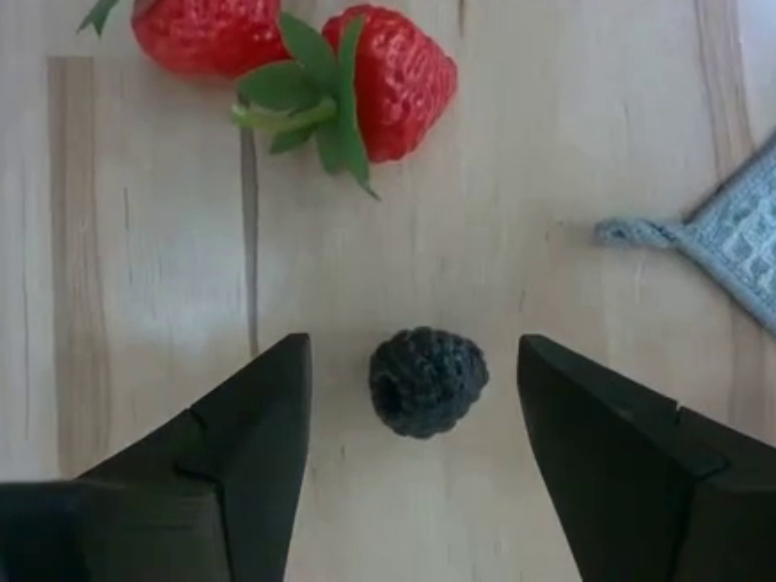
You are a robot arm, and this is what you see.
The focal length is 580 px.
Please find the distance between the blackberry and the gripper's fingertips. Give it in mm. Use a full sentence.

Distance from the claw tips to the blackberry is estimated at 12 mm.

